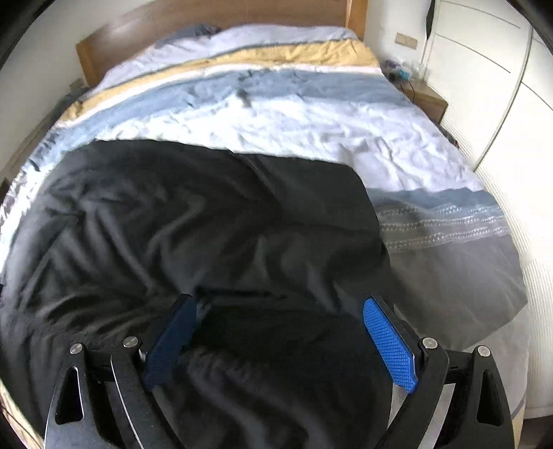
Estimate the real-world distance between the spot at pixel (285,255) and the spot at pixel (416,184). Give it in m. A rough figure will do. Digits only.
0.30
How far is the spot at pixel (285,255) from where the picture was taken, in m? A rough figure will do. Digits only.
0.14
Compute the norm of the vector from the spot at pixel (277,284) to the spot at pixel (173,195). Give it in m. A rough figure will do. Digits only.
0.09
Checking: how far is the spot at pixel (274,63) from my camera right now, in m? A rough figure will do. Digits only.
0.72
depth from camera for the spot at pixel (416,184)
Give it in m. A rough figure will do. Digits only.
0.31
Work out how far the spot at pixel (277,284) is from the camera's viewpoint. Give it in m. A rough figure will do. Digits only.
0.13
